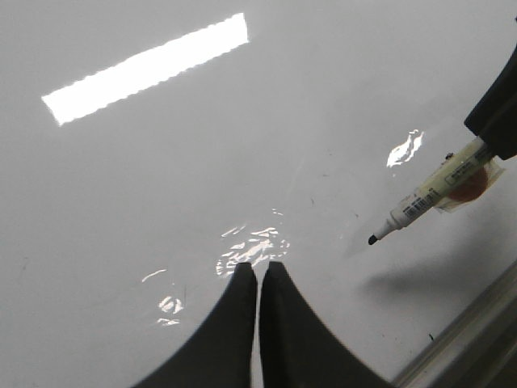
Q1. Is 8 centimetres more than the distance from the fingertips to the slim white cylindrical marker pen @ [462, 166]? (Y/N)
A1. N.

